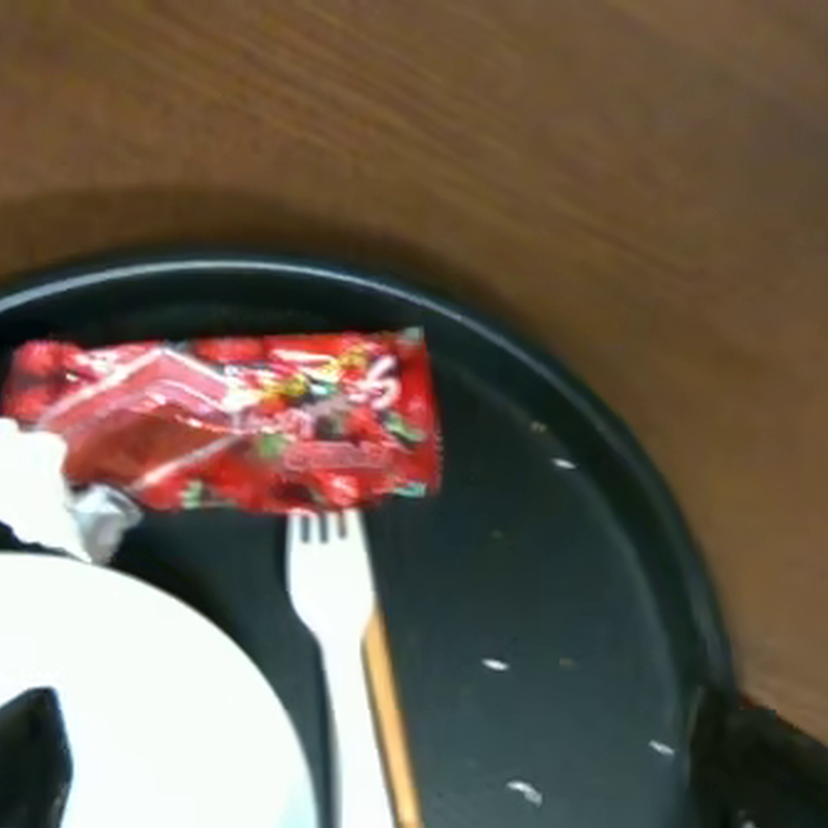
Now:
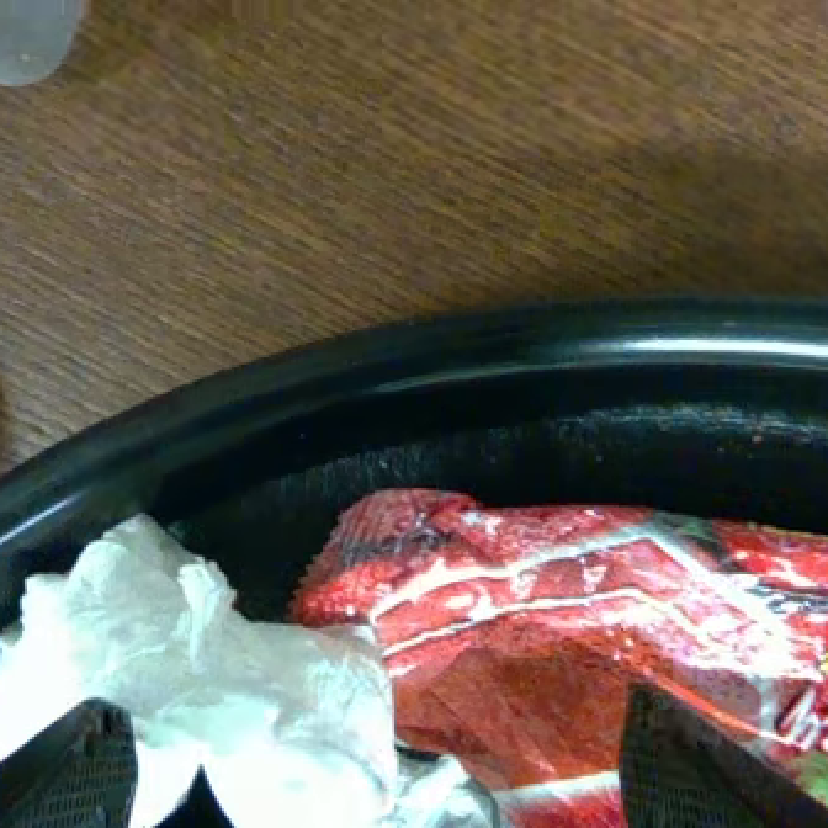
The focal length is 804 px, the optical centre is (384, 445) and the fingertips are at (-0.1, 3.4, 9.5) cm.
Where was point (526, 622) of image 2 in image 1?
[120, 411]
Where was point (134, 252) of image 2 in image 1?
out of view
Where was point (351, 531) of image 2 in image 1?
[18, 373]
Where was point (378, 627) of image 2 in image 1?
[47, 427]
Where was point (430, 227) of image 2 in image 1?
[37, 231]
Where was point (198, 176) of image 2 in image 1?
out of view
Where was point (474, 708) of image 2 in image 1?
[104, 456]
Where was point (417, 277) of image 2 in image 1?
[32, 255]
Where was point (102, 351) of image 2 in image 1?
out of view
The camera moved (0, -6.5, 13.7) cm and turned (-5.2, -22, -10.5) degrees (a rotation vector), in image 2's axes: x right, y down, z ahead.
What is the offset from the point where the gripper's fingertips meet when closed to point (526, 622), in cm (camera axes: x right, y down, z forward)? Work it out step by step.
Match in image 1: (120, 411)
Lens distortion: small
With the camera's turn undone = (120, 411) rotated by (5.2, 22, 10.5) degrees = (452, 322)
Parallax in y = 322 − 622 = -300 px
Pixels from centre = 322 − 445 = -123 px
Depth = (focal length × move down − pixels from centre × move ahead) / parallax = (804 × (-6.5) − (-123) × 13.7) / (-300) = (-5226 − (-1685.1)) / (-300) = -3540.9 / (-300) = 11.8 cm
Right of the camera = (x − centre x) × depth / focal length = (526 − 384) × 11.8 / 804 = 2.1 cm
Down from the camera = (y − centre y) × depth / focal length = (622 − 445) × 11.8 / 804 = 2.6 cm
From the fingertips = (right, down, depth) − fingertips = (2.1, 2.6, 11.8) − (-0.1, 3.4, 9.5) = (2.2, -0.8, 2.3) cm
Would the fingertips close on that exact spot? no
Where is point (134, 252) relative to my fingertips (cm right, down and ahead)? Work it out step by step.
Match in image 1: out of view, so can't triangulate
Estimated depth ≈ 12.9 cm
Right of the camera = (x − centre x) × depth / focal length = (134 − 384) × 12.9 / 804 = -4.0 cm
Down from the camera = (y − centre y) × depth / focal length = (252 − 445) × 12.9 / 804 = -3.1 cm
From the fingertips = (right, down, depth) − fingertips = (-4.0, -3.1, 12.9) − (-0.1, 3.4, 9.5) = (-3.9, -6.5, 3.4) cm
Would the fingertips close on that exact spot? no
